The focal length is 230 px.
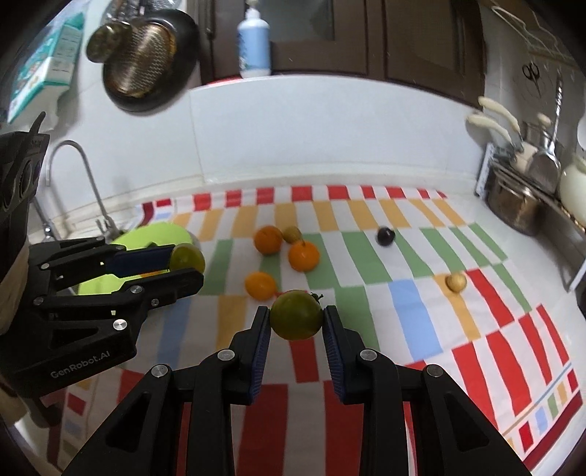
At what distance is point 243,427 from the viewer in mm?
144

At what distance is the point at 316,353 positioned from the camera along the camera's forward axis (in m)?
0.201

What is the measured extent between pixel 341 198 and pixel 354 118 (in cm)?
17.0

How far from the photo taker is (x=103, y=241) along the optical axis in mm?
117

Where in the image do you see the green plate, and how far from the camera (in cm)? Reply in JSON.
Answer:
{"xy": [154, 234], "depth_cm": 34.4}

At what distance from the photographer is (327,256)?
0.309m

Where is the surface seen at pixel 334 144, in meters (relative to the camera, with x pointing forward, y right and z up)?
(0.418, 0.078, 0.219)

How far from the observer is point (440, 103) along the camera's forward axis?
0.351 metres

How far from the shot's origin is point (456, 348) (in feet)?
0.602

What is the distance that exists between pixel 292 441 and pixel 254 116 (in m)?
0.475

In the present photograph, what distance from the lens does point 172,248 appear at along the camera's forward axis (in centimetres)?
14.8

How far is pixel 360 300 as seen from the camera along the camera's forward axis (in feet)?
0.814

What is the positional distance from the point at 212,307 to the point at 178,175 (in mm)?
328

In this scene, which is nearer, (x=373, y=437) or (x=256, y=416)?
(x=373, y=437)

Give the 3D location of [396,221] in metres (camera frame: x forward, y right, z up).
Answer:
(0.377, 0.180, 0.055)

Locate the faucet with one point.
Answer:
[90, 173]

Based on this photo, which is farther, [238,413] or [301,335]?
[238,413]

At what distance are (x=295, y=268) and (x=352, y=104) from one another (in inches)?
13.29
